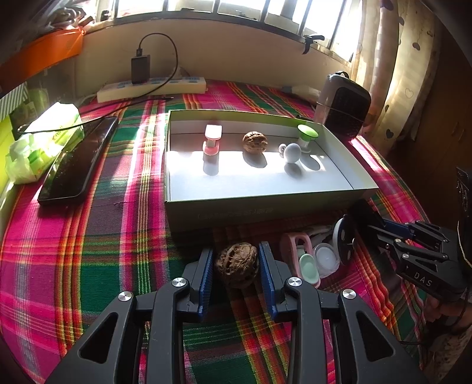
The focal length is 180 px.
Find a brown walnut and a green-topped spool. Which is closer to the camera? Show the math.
Brown walnut: at (236, 264), depth: about 9.8 cm
Green-topped spool: at (307, 137), depth: about 23.3 cm
Depths: 9.8 < 23.3
Answer: brown walnut
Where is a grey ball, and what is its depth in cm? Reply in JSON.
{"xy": [292, 153], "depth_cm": 20.8}
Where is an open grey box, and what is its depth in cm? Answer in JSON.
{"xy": [260, 203], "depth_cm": 13.0}
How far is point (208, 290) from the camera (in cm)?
8.3
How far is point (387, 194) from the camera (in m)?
0.246
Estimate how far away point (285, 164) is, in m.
0.219
